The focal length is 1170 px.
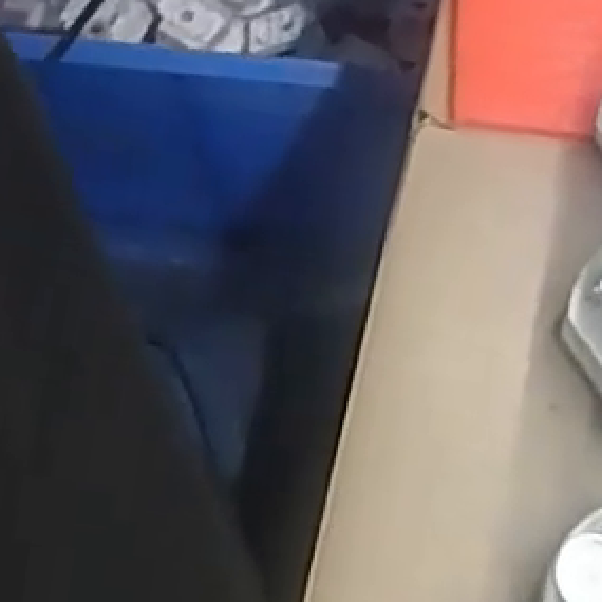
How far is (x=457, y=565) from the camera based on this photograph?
14.55 inches

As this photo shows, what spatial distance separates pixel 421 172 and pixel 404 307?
50 millimetres

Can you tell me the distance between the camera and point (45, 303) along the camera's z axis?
28.7cm

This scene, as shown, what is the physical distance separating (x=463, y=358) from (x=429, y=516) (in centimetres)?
5.3

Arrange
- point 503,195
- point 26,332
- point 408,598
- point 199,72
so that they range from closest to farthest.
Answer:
point 26,332 < point 408,598 < point 503,195 < point 199,72

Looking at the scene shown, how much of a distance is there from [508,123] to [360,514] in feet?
0.480

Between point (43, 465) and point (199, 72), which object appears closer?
point (43, 465)

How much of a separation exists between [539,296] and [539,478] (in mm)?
60

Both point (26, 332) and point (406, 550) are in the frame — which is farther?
point (406, 550)

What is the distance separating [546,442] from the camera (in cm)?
37.8

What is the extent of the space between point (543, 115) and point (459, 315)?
80mm

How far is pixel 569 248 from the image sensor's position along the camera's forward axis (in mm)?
397

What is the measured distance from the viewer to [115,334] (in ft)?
1.000

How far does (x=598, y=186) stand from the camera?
1.325 feet

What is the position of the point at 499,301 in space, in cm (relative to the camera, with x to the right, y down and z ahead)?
(6.7, 0.0, 39.4)

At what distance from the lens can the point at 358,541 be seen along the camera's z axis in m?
0.374

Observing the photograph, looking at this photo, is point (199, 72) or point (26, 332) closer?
point (26, 332)

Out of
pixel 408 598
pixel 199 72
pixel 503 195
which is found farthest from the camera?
pixel 199 72

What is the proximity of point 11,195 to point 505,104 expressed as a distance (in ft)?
0.687

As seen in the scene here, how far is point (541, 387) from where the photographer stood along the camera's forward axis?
0.384m

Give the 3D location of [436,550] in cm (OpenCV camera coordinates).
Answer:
(4.2, 7.7, 37.2)

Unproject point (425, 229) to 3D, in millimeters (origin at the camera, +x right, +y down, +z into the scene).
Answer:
(43, -25, 405)

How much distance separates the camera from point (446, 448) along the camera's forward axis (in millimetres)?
382
